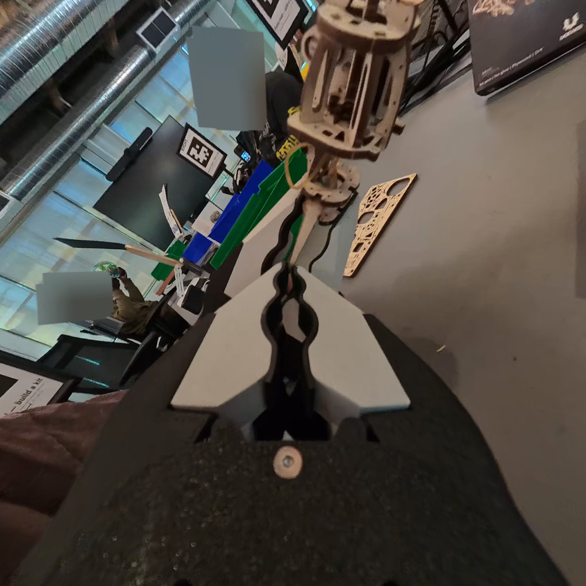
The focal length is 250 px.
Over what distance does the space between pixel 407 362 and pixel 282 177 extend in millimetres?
509

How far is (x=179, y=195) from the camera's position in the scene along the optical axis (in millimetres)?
3623

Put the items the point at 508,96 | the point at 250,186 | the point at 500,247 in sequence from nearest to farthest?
1. the point at 500,247
2. the point at 508,96
3. the point at 250,186

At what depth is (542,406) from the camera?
0.132 meters

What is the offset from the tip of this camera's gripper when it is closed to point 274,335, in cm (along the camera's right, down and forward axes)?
(-1.3, 4.6, 2.6)

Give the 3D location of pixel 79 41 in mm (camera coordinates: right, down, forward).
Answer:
(-2307, -2719, 2656)

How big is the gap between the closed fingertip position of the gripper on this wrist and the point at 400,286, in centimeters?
14.7

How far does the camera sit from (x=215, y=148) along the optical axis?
174.7 centimetres

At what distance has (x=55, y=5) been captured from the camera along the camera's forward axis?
234.3 centimetres

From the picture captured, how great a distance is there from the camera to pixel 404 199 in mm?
324

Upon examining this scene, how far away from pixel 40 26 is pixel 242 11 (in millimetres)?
4219

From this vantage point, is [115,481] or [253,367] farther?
[253,367]

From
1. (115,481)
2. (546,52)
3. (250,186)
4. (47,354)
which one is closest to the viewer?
(115,481)

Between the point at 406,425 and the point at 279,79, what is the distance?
1.555m

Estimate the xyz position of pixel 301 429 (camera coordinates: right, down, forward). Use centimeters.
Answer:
(0.6, 9.9, 17.8)

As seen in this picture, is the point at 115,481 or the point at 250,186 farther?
the point at 250,186

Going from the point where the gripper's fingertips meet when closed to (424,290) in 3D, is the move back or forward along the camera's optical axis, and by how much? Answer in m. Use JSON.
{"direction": "forward", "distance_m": 0.074}

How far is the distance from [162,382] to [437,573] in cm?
7.0

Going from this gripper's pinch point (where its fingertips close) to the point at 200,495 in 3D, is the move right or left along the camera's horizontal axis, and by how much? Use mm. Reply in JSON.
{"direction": "left", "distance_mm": 16}

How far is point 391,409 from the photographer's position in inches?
2.50

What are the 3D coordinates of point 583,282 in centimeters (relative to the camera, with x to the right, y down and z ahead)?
(17.2, -0.6, 14.6)

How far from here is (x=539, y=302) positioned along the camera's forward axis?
15.7 centimetres

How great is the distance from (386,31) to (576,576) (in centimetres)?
21.5

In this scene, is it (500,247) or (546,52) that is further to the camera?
(546,52)

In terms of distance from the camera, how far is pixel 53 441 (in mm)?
288

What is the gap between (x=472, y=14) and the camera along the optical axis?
0.278 m

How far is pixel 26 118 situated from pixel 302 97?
5470 millimetres
